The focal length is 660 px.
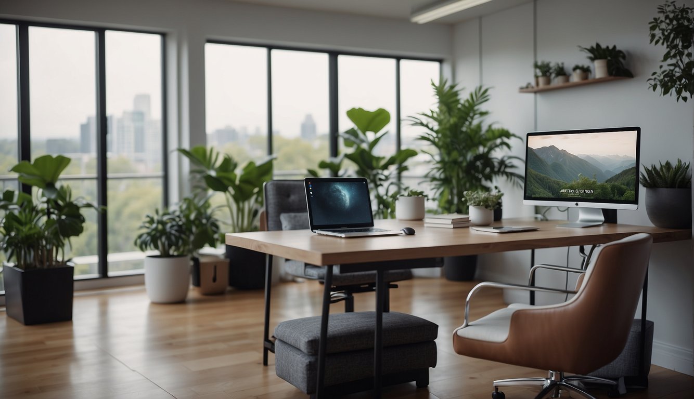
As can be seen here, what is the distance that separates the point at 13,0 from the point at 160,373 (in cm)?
350

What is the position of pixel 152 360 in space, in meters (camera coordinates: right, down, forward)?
(-1.10, 0.91, 3.70)

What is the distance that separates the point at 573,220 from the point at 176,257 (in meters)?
3.25

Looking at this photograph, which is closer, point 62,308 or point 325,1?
point 62,308

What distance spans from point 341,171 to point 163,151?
175cm

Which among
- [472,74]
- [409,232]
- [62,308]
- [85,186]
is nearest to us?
[409,232]

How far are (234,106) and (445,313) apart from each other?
292cm

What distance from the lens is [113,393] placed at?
3.16 metres

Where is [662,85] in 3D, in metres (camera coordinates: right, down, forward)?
(1.66, -0.60, 3.46)

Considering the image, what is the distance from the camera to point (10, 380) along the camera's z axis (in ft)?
11.1

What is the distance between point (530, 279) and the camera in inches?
124

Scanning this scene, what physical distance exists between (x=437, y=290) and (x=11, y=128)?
3.89 metres

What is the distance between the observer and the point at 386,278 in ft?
12.3

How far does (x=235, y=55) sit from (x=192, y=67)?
572mm

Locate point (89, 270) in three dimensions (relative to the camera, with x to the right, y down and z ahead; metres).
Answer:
(-2.29, 0.63, 5.84)

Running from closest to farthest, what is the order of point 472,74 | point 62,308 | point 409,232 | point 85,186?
point 409,232
point 62,308
point 85,186
point 472,74

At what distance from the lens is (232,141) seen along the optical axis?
250 inches

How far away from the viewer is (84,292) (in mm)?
5656

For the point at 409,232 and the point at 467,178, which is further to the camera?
the point at 467,178

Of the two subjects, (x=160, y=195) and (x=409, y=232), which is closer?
(x=409, y=232)

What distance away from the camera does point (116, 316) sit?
4.83 metres

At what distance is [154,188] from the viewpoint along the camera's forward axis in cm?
614

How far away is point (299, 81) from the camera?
669 cm
